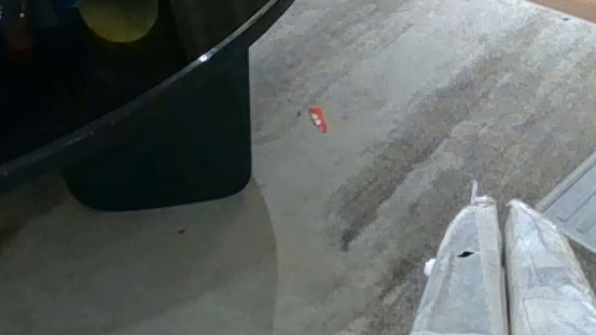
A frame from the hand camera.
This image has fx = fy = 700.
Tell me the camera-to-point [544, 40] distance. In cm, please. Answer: 126.3
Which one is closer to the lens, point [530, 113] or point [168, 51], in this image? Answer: point [168, 51]
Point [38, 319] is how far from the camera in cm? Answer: 93.0
